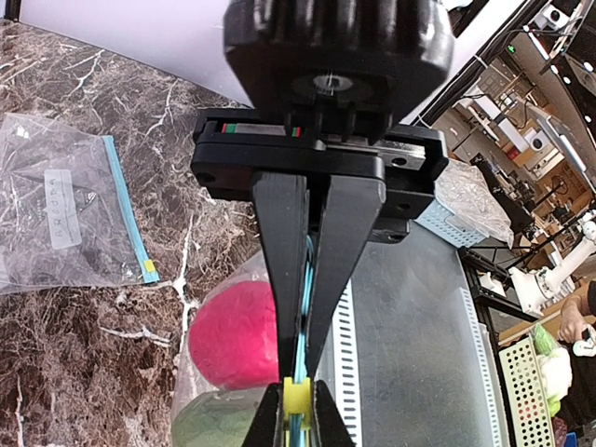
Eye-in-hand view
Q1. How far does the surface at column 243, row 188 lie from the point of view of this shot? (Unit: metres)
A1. 0.126 metres.

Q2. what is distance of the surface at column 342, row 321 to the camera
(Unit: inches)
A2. 16.2 inches.

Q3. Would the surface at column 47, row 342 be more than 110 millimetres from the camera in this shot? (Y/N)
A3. Y.

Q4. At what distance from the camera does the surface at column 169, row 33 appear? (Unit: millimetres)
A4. 546 millimetres.

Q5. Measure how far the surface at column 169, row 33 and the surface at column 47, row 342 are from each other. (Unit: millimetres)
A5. 600 millimetres.

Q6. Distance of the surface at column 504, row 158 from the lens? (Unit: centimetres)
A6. 396.9 centimetres.

